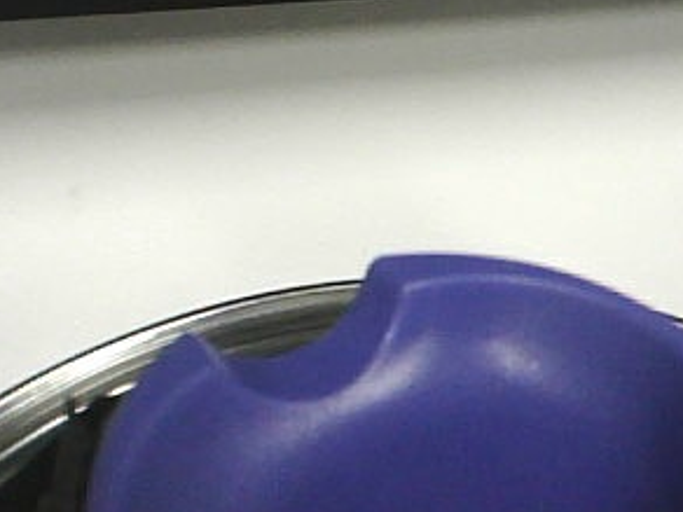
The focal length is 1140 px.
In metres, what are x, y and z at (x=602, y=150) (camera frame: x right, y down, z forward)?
(0.106, -0.042, 0.459)

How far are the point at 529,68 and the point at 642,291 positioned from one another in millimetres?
115

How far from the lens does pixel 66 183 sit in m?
0.40

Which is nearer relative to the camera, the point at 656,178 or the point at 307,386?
the point at 307,386

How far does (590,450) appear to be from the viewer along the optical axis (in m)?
0.10

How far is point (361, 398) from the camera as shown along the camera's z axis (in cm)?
10.2

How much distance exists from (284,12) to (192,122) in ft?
0.17

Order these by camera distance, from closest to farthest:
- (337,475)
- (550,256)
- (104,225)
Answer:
(337,475) < (104,225) < (550,256)

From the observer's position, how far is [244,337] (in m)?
0.17

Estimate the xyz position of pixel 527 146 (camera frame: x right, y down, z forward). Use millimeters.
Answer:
(74, -43, 448)

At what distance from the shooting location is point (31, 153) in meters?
0.40

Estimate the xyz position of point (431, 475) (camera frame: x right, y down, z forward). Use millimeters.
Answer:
(8, 18, 99)

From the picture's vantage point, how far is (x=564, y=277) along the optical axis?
0.11m

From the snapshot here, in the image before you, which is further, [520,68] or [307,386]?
[520,68]

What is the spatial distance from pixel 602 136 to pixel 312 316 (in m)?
0.31

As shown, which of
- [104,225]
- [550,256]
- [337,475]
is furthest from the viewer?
[550,256]

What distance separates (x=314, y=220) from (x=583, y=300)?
13.03 inches

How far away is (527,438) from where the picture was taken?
0.10 m

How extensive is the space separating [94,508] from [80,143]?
0.32 metres

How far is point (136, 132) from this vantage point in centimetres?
40.3

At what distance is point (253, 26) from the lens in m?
0.40

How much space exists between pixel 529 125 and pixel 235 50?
121 millimetres

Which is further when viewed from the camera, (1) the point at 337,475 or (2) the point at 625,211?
(2) the point at 625,211
